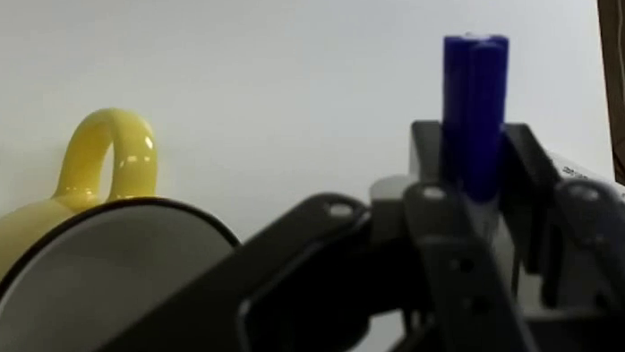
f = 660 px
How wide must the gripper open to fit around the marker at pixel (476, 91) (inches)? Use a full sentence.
Side to side, the width of the marker at pixel (476, 91) is about 0.5 in.
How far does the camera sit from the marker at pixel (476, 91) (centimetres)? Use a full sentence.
Seen from the camera, the marker at pixel (476, 91) lies at a depth of 14.5 cm.
